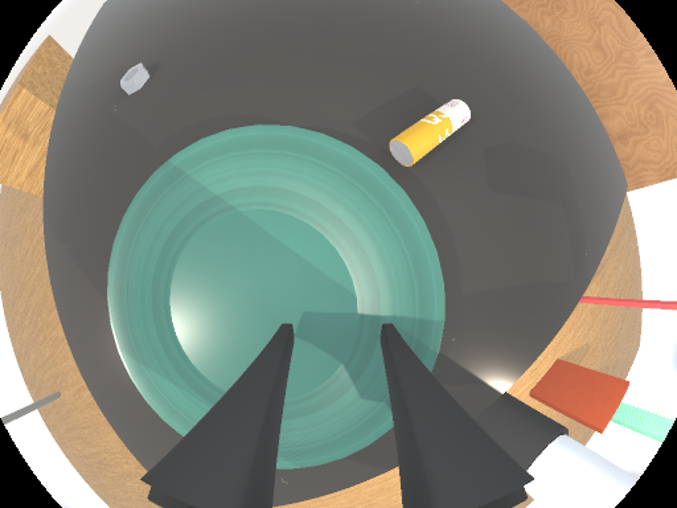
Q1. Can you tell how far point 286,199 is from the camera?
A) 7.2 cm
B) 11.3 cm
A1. B

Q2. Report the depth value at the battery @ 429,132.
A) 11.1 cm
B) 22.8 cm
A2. A

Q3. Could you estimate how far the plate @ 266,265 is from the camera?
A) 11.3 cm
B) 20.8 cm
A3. A

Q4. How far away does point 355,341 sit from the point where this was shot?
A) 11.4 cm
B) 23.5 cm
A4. A

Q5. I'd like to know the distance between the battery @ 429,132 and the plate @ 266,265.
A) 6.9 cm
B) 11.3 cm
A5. B

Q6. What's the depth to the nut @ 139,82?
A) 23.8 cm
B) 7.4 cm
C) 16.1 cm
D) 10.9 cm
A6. D

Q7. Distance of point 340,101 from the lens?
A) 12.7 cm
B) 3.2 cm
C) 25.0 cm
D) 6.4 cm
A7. A

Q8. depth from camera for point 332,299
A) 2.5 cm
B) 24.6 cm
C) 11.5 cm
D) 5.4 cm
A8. C

